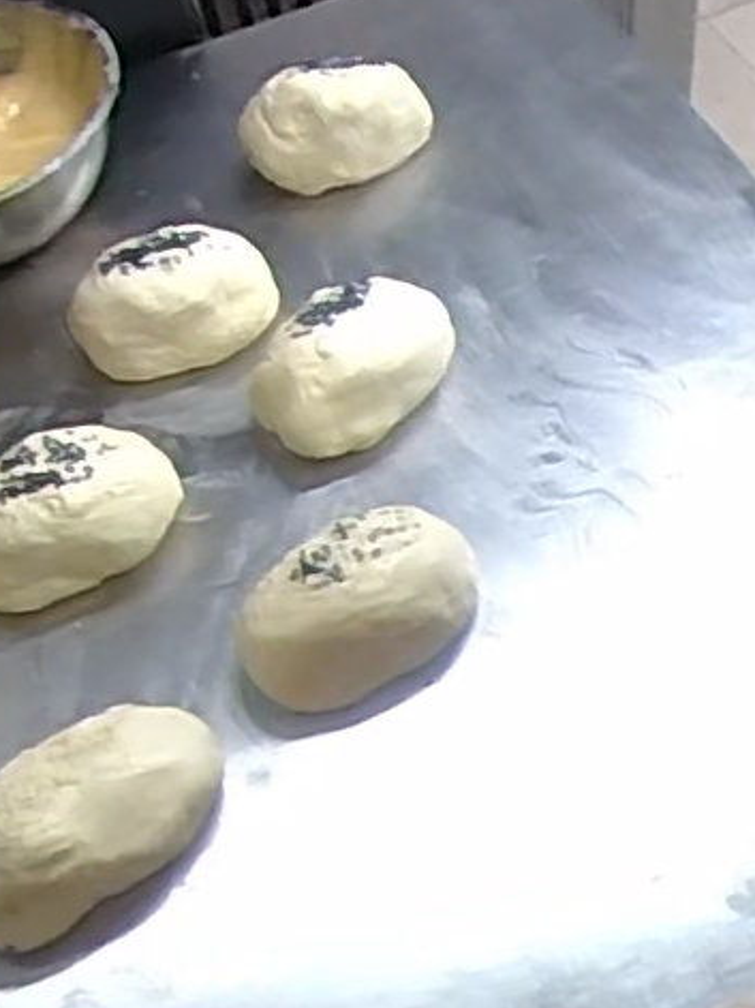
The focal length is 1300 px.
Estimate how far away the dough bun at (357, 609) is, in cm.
46.9
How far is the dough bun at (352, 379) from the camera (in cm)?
53.8
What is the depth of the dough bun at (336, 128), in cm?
62.9
